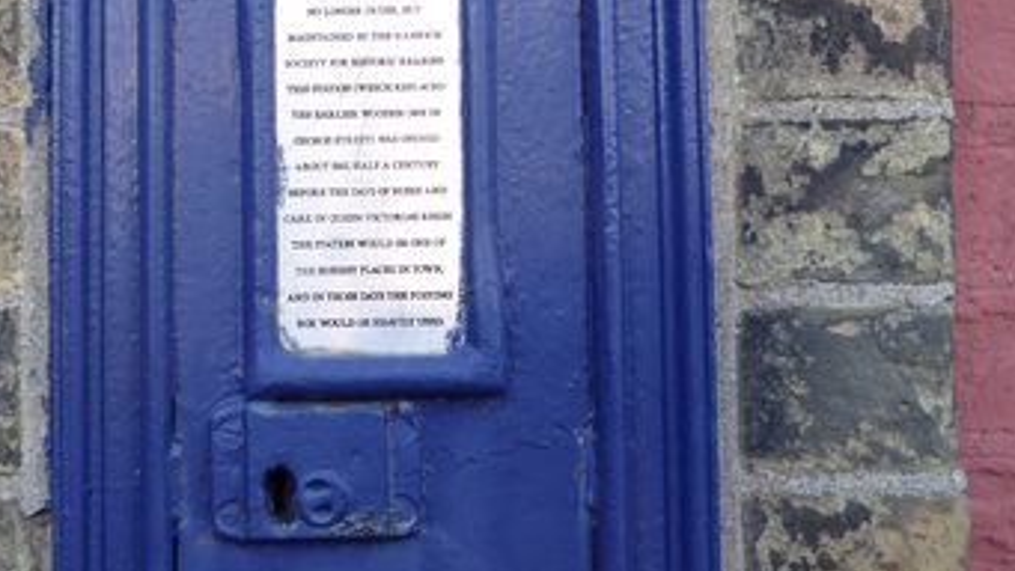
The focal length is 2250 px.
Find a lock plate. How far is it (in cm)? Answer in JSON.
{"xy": [314, 471], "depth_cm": 91.1}
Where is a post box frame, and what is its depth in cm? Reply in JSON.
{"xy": [135, 361], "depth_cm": 93.3}
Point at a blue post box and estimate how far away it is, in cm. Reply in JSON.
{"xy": [388, 206], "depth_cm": 92.6}
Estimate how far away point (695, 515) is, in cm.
92.8
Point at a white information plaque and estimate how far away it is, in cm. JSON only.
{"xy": [370, 138], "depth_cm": 92.9}
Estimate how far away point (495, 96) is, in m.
0.93
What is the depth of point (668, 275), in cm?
93.6
